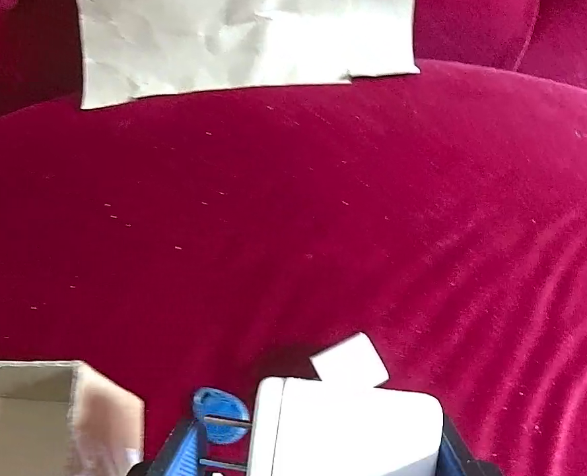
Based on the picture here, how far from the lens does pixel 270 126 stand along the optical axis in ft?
0.981

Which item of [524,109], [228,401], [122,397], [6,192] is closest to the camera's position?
[122,397]

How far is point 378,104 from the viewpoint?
0.310 metres

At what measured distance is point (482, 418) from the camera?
18.5cm

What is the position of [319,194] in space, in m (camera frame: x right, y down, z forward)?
(0.017, -0.029, 0.263)

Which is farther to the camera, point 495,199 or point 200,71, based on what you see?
point 200,71

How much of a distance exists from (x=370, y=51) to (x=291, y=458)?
0.340 metres

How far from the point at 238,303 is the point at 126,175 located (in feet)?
0.455

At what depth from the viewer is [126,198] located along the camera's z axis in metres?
0.271

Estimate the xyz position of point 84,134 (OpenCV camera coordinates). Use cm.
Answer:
(-18.1, -9.8, 31.5)

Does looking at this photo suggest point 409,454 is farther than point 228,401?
No

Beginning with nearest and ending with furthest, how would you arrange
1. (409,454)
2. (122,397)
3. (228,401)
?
(409,454), (122,397), (228,401)

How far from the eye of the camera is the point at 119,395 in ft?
0.560

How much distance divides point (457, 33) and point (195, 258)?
1.062 ft

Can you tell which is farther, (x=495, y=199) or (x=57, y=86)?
(x=57, y=86)

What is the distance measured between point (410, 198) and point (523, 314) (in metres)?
0.104

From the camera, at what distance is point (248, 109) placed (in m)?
0.312

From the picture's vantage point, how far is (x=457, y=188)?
0.863ft

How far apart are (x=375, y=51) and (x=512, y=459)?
33.3 centimetres

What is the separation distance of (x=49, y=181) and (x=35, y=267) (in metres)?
0.082

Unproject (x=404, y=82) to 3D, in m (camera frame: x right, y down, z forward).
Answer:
(0.093, -0.139, 0.327)

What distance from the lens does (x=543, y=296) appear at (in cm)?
22.0

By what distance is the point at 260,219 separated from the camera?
254 mm
